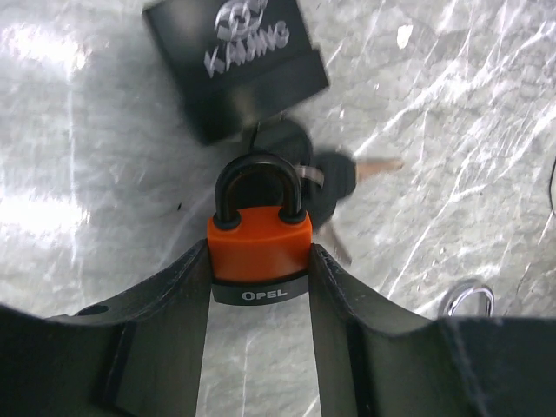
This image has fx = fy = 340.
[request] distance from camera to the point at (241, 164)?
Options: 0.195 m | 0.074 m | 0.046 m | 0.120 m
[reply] 0.120 m
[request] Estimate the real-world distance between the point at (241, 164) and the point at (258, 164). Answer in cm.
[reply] 0.6 cm.
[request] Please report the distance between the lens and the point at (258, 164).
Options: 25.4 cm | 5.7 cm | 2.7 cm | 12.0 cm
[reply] 12.0 cm
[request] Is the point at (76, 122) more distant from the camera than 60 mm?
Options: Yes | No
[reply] Yes
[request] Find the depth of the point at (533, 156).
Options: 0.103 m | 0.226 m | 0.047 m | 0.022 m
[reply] 0.226 m
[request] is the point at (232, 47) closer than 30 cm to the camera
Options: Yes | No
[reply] Yes
